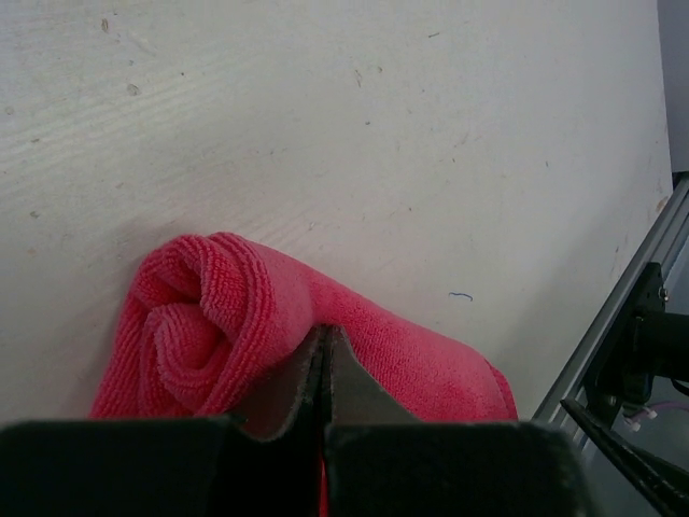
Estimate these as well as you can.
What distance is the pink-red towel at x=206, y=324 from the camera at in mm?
122
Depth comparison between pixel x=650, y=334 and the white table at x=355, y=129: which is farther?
pixel x=650, y=334
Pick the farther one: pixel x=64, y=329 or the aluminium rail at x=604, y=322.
aluminium rail at x=604, y=322
